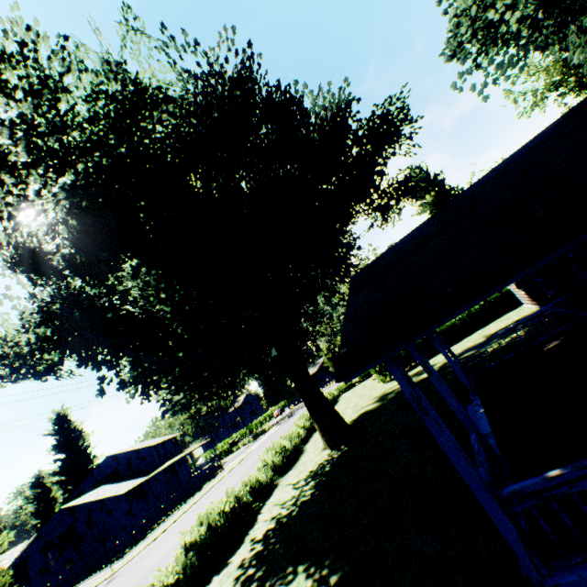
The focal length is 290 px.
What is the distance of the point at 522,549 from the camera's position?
12.7ft

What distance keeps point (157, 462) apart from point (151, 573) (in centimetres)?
3241

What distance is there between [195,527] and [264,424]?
69887mm

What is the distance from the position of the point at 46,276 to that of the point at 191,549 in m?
12.1

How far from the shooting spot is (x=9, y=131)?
336 inches

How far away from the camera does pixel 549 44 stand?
13.1 m

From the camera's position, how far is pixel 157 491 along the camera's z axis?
39438 mm

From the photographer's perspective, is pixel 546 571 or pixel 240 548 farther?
pixel 240 548

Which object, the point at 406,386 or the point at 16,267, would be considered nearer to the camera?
the point at 406,386

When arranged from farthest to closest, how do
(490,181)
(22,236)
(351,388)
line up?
1. (351,388)
2. (22,236)
3. (490,181)

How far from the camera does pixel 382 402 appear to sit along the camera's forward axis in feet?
63.8

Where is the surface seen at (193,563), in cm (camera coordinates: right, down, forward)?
(-361, 980, 1065)

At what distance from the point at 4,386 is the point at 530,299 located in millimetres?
27241

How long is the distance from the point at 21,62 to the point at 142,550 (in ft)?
96.7

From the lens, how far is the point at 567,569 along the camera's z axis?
3686mm

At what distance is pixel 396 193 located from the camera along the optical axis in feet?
67.1

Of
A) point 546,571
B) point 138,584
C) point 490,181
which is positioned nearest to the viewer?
point 546,571

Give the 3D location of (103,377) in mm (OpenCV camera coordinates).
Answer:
(-6246, 2754, 9633)

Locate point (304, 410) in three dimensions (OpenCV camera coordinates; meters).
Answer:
(1.82, 18.60, 46.69)

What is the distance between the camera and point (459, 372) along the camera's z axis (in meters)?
10.7

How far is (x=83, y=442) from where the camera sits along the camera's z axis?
59000 millimetres

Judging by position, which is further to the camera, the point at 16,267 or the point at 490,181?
the point at 16,267

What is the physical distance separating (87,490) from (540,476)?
5559 centimetres
